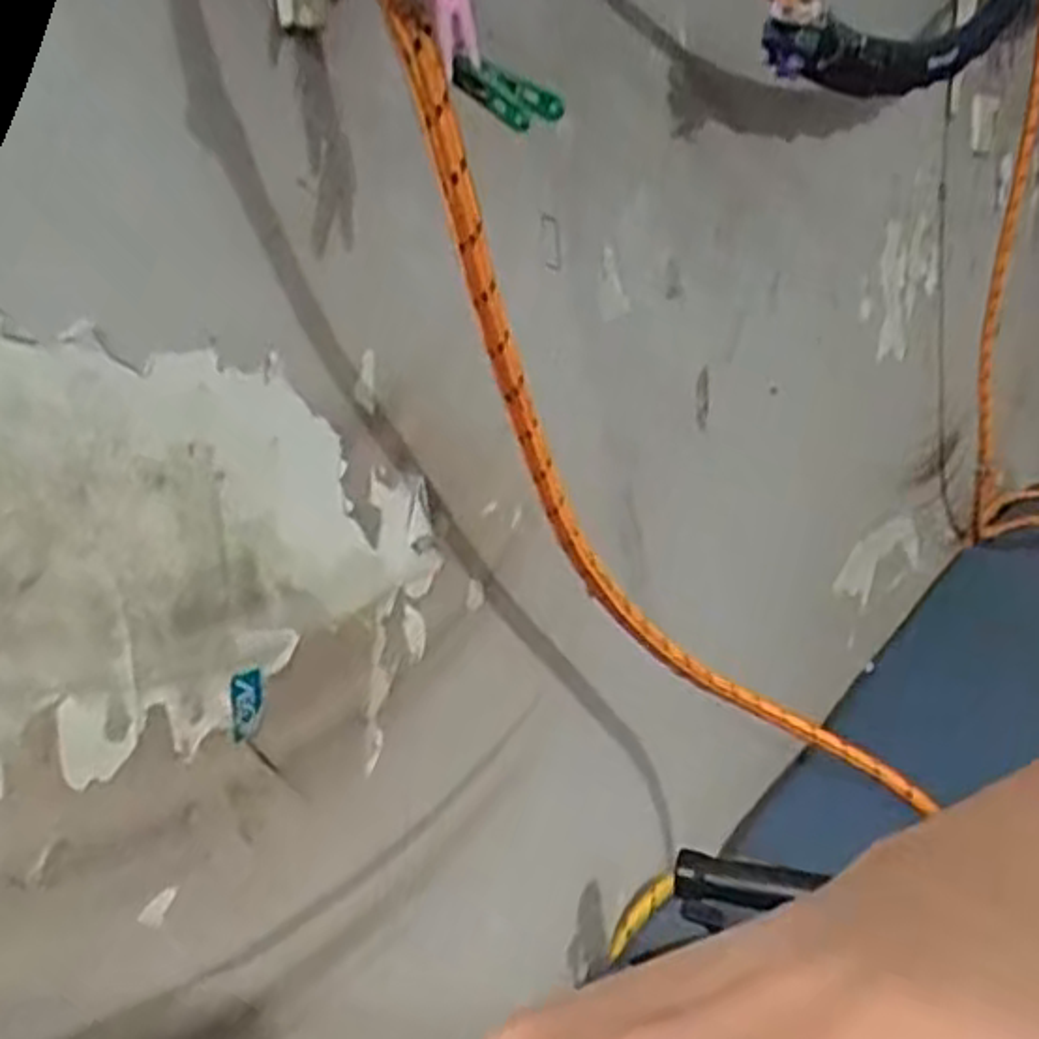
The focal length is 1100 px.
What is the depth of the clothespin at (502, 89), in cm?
47.9
